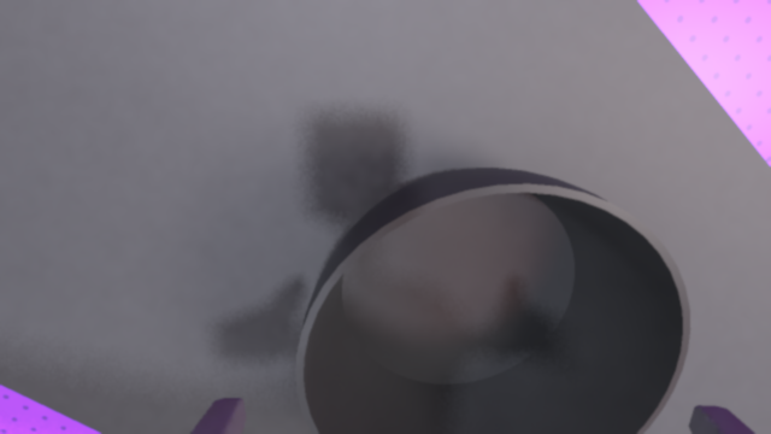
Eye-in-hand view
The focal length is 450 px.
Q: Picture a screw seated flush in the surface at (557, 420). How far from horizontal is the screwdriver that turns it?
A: 11 degrees
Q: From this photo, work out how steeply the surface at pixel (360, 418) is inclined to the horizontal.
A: 79 degrees
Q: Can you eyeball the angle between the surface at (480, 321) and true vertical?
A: 90 degrees
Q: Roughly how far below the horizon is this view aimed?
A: 68 degrees
